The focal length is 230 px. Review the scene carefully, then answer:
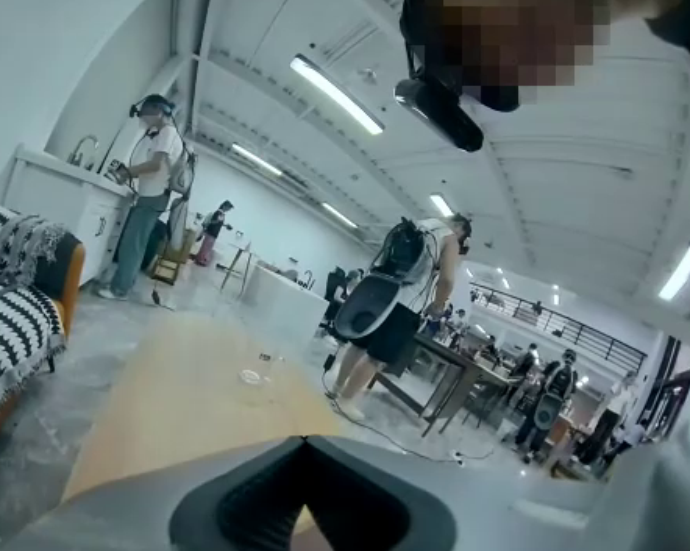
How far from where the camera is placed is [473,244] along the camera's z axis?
4.34m

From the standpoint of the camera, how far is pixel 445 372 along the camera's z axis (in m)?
1.67

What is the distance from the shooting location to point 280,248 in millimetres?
4494

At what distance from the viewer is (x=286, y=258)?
14.901ft

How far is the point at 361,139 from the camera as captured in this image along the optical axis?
3248 millimetres

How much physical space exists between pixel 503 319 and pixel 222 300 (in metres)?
4.82

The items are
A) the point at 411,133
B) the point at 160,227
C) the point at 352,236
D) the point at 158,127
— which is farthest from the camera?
the point at 352,236

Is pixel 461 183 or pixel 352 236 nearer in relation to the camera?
pixel 461 183

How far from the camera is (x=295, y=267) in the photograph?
4610 mm

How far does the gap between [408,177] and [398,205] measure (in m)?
0.76

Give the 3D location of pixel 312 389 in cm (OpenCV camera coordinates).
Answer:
(-8.2, 31.7, 60.2)

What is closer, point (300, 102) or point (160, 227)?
point (160, 227)

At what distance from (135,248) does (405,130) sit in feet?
9.83

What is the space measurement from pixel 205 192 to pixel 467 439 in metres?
5.46

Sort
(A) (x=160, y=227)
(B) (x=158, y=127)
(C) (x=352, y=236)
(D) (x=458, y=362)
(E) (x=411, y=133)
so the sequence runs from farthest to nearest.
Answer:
(C) (x=352, y=236) → (E) (x=411, y=133) → (A) (x=160, y=227) → (D) (x=458, y=362) → (B) (x=158, y=127)

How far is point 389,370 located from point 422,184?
2792 mm

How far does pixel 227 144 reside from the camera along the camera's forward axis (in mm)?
4054

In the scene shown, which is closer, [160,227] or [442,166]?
[160,227]

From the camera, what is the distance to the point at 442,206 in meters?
3.35

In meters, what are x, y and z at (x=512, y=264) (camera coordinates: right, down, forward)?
(2.943, -0.280, 3.901)

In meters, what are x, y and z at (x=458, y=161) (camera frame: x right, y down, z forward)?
(1.376, -1.383, 2.745)

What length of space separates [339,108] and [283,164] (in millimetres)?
1905

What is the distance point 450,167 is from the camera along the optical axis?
9.634ft
